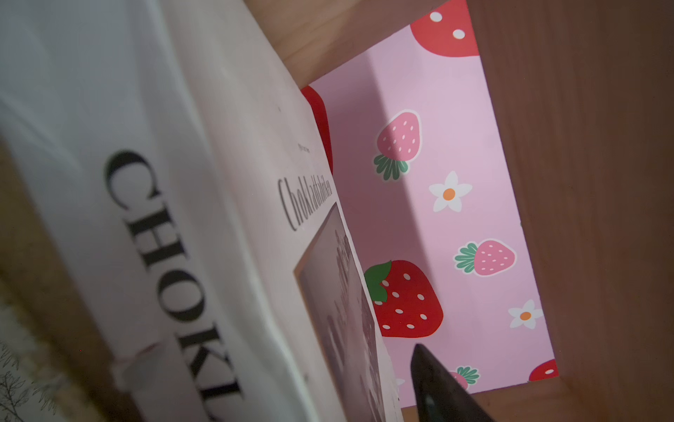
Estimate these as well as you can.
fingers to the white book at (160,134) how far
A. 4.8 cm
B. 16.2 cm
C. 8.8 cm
C. 8.8 cm
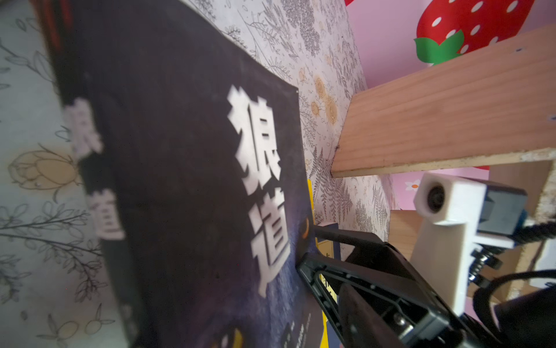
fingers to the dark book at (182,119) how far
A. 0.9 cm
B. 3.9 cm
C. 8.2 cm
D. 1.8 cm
C. 8.2 cm
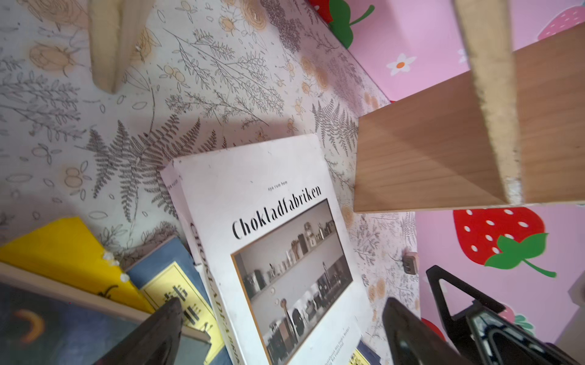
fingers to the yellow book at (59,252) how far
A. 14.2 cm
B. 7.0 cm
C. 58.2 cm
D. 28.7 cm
A. 14.2 cm
